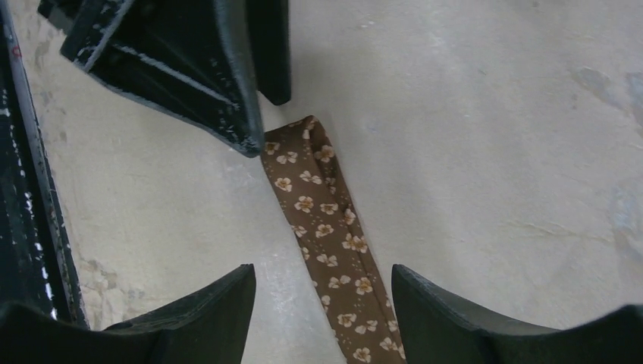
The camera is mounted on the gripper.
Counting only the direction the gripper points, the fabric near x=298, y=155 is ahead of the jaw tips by 6.9 cm.
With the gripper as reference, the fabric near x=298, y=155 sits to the left.
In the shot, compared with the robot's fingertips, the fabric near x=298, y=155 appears higher.
